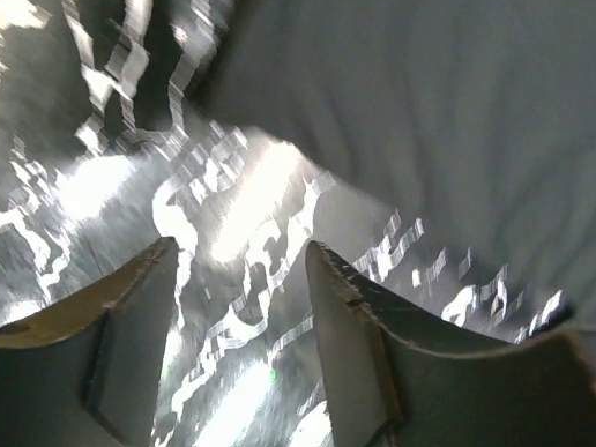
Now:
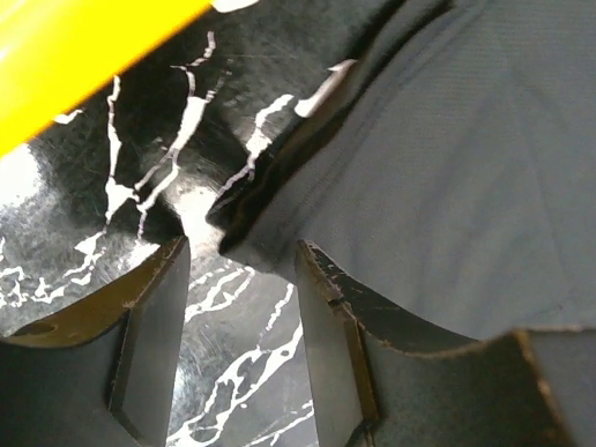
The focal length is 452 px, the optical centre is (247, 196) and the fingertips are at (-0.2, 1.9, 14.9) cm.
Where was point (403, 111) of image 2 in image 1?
out of view
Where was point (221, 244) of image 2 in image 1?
[200, 112]
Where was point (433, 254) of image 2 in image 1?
[420, 102]
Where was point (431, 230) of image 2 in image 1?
[407, 73]
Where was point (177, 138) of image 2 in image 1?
[126, 15]
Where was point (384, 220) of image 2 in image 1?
[353, 69]
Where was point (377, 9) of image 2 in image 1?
out of view
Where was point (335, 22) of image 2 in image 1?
out of view
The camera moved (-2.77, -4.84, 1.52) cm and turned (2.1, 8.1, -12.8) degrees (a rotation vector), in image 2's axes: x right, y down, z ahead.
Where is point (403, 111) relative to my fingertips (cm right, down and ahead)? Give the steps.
Same point in image 1: out of view, so can't triangulate
Estimated depth ≈ 15.6 cm
Right of the camera = (x - centre x) * depth / focal length = (403 - 247) * 15.6 / 452 = 5.4 cm
Down from the camera = (y - centre y) * depth / focal length = (111 - 196) * 15.6 / 452 = -2.9 cm
From the fingertips = (right, down, depth) - fingertips = (5.4, -2.9, 15.6) - (-0.2, 1.9, 14.9) = (5.6, -4.8, 0.7) cm
Would closing now pinch that exact spot? no
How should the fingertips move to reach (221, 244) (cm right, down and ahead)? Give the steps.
Same point in image 1: (200, 112)
Lens distortion: small
Corrected for the turn = (200, 112) rotated by (-2.1, -8.1, 12.8) degrees = (154, 112)
Disparity in y = 112 - 244 = -132 px
Pixels from centre = 112 - 196 = -84 px
Depth = (focal length * move down - pixels from centre * move ahead) / disparity = (452 * (-4.84) - (-84) * 1.52) / (-132) = (-2187.68 - (-127.68)) / (-132) = -2060 / (-132) = 15.6 cm
Right of the camera = (x - centre x) * depth / focal length = (221 - 247) * 15.6 / 452 = -0.9 cm
Down from the camera = (y - centre y) * depth / focal length = (244 - 196) * 15.6 / 452 = 1.7 cm
From the fingertips = (right, down, depth) - fingertips = (-0.9, 1.7, 15.6) - (-0.2, 1.9, 14.9) = (-0.7, -0.2, 0.7) cm
Would closing now pinch that exact spot? maybe
